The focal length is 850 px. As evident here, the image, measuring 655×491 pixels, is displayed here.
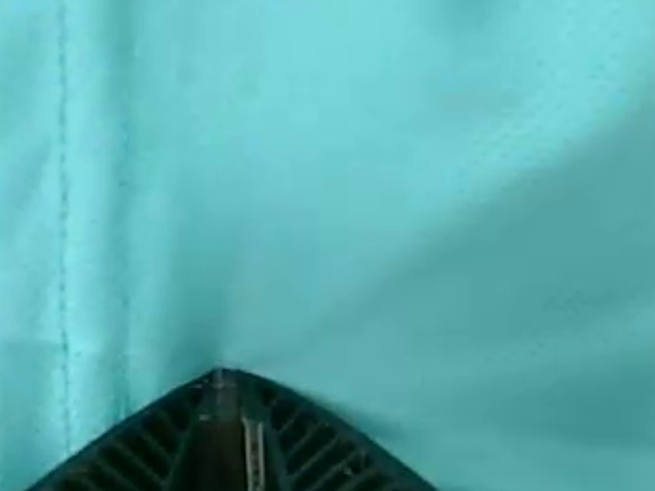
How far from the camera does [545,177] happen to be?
4.16 inches

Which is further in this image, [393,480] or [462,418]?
[462,418]

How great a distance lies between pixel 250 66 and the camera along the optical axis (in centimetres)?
10.1

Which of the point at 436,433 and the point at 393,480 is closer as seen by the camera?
the point at 393,480

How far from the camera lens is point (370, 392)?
0.118 m

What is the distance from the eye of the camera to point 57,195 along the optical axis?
0.101m

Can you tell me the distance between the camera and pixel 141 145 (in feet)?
0.334

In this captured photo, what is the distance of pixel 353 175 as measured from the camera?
0.349ft

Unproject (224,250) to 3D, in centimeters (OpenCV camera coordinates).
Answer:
(-1.3, 0.1, 10.9)

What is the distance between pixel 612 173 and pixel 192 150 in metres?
0.051

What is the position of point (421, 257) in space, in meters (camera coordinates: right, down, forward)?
(0.012, 0.002, 0.111)

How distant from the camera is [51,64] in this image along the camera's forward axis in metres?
0.095

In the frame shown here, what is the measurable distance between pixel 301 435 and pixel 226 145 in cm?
3.8

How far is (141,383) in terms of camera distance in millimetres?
115

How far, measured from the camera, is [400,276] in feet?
0.367

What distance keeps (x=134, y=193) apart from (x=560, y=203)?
0.052 metres

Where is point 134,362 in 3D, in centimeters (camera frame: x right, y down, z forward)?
(-2.6, 1.6, 11.3)

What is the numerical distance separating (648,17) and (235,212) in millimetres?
53

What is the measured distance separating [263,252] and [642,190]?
0.047 meters
